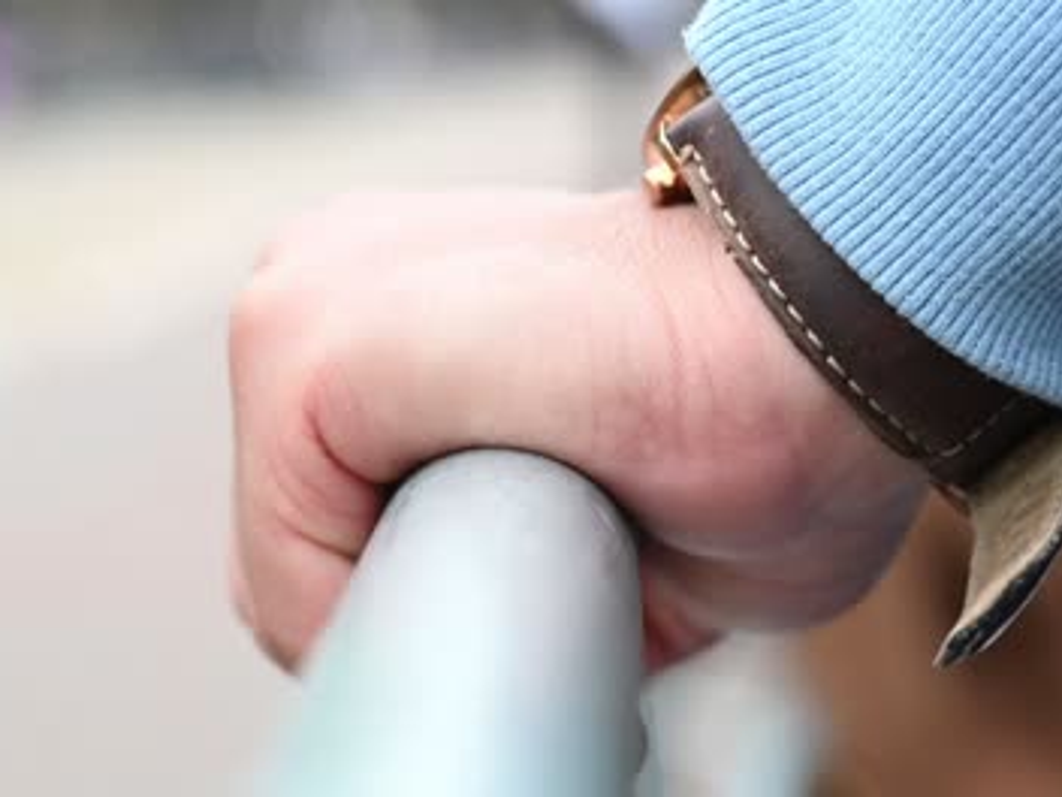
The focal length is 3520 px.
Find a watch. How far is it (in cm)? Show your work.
Location: (885, 366)
Edges: (662, 107), (1048, 566)
Span in the image = sqrt((1048 - 662)^2 + (566 - 107)^2) = 600 px
Real span ≈ 8.0 cm
Depth = focal length * real span / span in the image = 3520 * 8.0 / 600 = 46.9 cm
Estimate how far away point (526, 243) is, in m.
0.459
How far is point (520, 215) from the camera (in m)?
0.470
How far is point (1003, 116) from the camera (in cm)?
46.1
